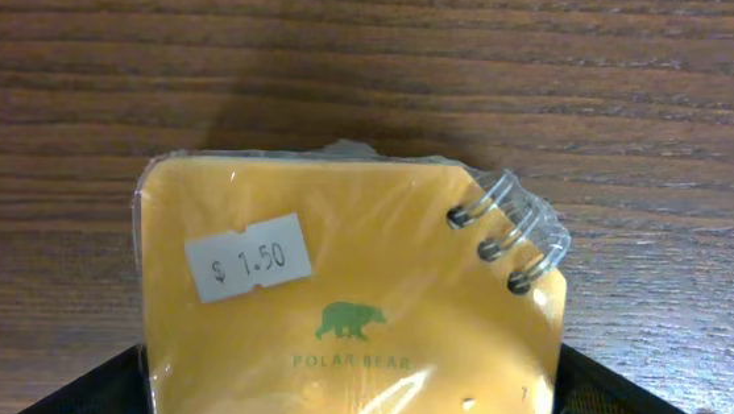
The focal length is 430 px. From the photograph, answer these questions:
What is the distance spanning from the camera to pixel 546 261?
0.256 feet

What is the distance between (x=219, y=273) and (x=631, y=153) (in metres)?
0.091

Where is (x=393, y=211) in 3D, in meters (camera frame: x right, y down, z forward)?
(0.004, 0.001, 0.075)

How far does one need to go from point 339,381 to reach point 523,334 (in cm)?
3.5

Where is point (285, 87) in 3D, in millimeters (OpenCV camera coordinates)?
(-18, -27, 96)

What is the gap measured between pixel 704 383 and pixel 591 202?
0.053 meters

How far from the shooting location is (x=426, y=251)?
0.248ft

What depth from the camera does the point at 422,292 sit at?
2.98 inches

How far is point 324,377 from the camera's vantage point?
0.251 feet

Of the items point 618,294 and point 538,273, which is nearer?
point 538,273

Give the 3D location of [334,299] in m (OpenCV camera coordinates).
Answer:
(-0.006, 0.016, 0.075)

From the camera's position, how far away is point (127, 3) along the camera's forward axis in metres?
0.094

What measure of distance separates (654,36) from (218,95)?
97 millimetres

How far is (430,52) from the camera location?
0.311ft

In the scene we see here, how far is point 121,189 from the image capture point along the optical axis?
98 millimetres

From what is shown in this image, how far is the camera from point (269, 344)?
75 mm

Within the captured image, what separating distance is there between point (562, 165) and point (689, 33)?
0.126 ft

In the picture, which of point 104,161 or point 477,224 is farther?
point 104,161

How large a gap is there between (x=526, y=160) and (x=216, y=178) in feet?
0.219

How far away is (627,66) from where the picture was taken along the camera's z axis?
9.5 cm

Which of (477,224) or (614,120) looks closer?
(477,224)
